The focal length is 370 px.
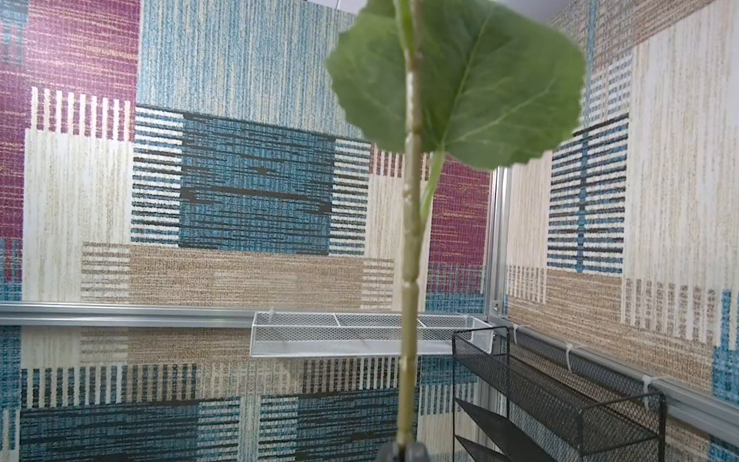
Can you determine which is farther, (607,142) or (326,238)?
(326,238)

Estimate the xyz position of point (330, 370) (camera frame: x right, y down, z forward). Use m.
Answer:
(-0.074, 0.261, 0.722)

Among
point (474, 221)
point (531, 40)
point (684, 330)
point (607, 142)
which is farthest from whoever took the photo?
point (474, 221)

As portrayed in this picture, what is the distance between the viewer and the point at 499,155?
0.305 ft

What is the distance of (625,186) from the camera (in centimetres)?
49.7

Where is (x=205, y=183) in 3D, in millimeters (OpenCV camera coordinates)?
(-280, -74, 675)

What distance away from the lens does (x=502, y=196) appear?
30.66 inches

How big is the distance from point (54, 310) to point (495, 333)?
743 millimetres

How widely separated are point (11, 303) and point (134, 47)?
1.376ft

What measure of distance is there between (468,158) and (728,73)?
1.593 ft

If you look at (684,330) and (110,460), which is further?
(110,460)

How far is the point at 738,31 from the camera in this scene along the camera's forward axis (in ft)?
1.226

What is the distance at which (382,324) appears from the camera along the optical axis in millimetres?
713

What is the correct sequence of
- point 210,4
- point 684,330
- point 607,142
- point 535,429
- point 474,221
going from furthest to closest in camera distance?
point 474,221 > point 210,4 > point 535,429 > point 607,142 > point 684,330

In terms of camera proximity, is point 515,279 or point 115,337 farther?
point 515,279

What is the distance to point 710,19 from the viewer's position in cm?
40.1

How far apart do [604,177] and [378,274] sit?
42.8 cm

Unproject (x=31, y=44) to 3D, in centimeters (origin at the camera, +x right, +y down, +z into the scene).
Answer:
(-50.3, -25.8, 62.4)

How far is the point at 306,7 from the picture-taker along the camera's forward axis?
716mm

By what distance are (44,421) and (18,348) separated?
11.7 centimetres

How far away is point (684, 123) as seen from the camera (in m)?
0.422

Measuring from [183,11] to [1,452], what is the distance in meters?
0.721

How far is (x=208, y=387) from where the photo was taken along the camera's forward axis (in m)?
0.674
